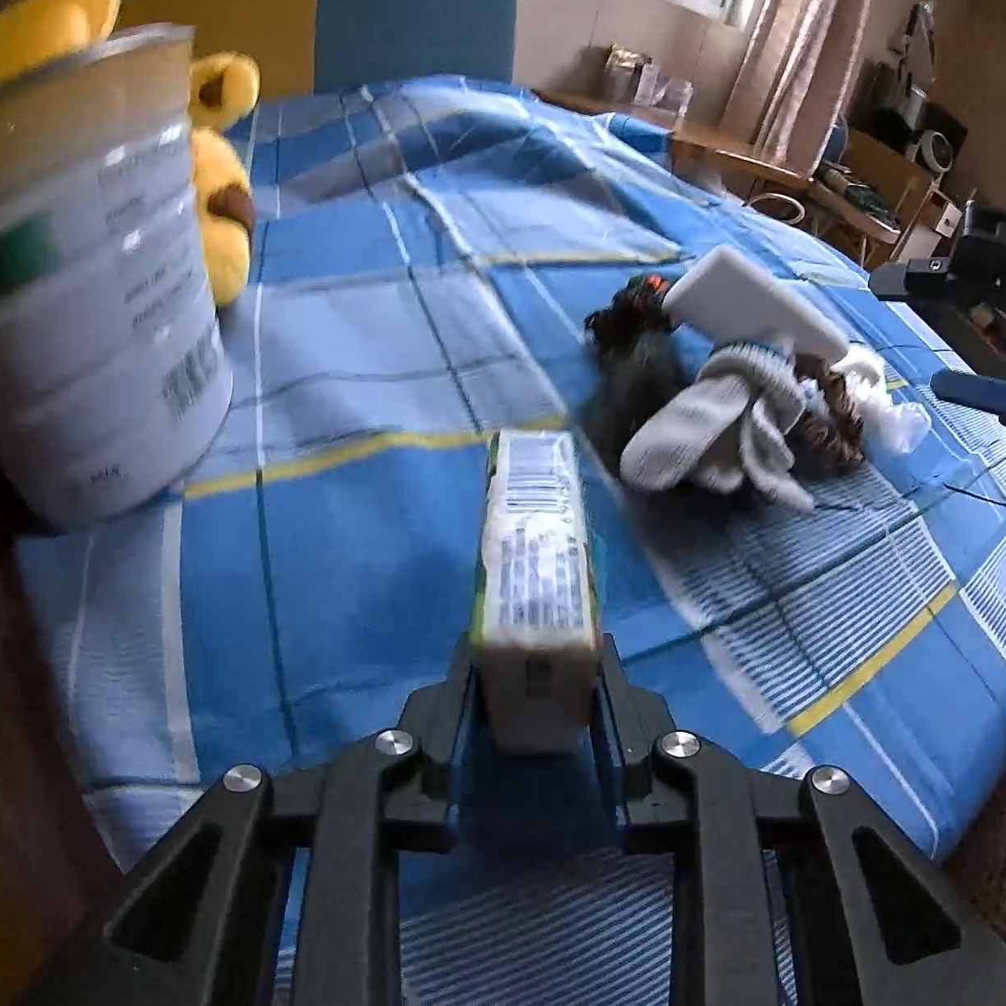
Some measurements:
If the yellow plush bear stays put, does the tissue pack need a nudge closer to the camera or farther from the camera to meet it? farther
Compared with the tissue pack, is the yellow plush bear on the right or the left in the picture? left
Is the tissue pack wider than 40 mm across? No
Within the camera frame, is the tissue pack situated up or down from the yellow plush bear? down
